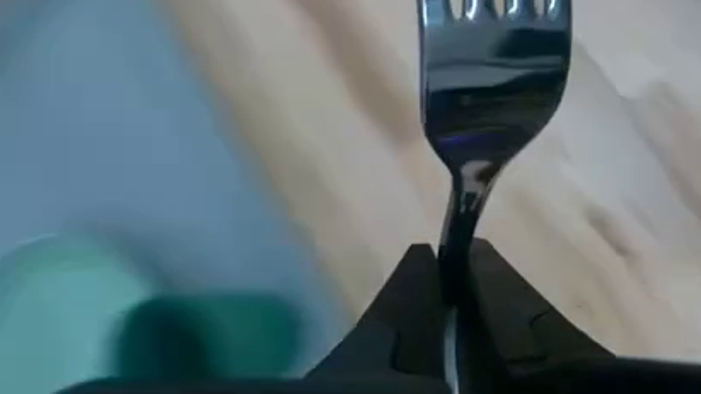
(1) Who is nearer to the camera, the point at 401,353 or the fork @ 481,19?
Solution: point at 401,353
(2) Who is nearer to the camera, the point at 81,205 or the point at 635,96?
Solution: point at 635,96
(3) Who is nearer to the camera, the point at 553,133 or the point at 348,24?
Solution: point at 553,133
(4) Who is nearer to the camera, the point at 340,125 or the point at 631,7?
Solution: point at 631,7
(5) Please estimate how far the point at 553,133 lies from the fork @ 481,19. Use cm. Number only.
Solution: 25.7
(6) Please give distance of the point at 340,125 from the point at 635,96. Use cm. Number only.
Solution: 18.5
